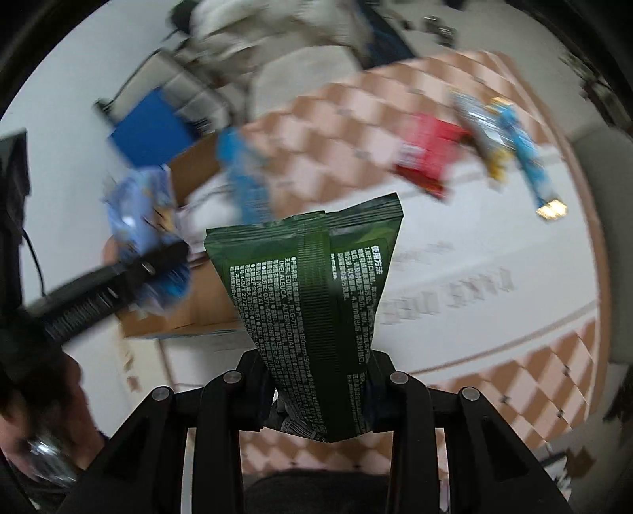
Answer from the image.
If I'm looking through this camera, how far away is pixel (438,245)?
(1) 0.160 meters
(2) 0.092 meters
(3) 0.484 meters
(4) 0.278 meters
(4) 0.278 meters
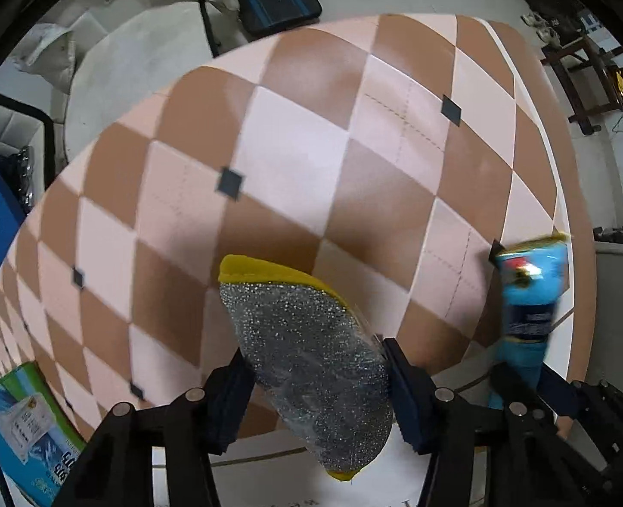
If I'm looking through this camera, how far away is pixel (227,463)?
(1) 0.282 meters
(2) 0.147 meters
(2) 0.147 meters
